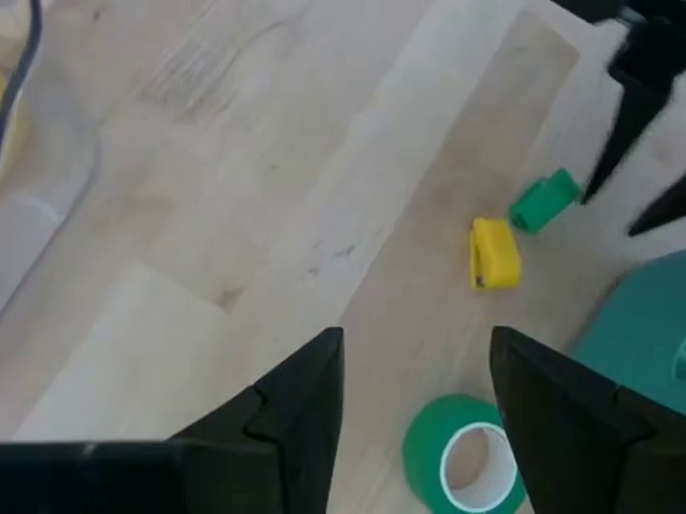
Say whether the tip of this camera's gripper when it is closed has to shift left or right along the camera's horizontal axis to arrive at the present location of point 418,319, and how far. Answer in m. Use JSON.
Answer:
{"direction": "right", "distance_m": 0.023}

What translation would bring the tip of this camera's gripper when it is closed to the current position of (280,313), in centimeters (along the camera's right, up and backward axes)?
(-4.7, -0.7, -11.9)

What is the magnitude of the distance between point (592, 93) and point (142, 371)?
30.5 cm

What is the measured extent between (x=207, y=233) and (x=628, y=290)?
225mm

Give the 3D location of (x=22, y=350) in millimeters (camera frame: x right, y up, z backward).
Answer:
(-134, -39, -200)

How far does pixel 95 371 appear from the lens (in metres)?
0.206

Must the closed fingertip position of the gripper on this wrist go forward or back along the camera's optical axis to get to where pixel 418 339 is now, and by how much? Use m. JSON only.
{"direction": "forward", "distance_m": 0.135}

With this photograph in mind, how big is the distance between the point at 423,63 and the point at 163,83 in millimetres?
138

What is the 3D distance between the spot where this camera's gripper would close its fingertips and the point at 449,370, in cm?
14.9

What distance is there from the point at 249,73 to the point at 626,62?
0.561ft

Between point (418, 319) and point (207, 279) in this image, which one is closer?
point (207, 279)

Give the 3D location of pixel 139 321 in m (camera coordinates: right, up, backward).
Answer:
(-0.091, -0.029, -0.212)

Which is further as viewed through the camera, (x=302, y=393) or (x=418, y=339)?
(x=418, y=339)

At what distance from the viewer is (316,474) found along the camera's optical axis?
0.079m

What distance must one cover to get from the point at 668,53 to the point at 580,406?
0.174m

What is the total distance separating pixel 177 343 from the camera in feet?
0.705

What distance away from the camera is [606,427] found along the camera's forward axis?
0.196ft

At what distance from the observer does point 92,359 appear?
0.676 feet

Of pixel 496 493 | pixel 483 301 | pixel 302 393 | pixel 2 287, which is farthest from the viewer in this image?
pixel 483 301

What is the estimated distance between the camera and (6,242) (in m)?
0.202

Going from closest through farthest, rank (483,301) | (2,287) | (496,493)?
(2,287) → (496,493) → (483,301)

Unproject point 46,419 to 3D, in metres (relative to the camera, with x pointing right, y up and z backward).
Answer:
(-0.124, -0.068, -0.200)

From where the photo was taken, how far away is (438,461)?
21.4 cm

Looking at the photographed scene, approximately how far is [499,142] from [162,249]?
193 millimetres

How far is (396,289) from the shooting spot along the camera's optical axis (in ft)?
0.797

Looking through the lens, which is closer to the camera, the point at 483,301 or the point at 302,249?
the point at 302,249

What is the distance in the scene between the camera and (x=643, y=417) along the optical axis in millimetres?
62
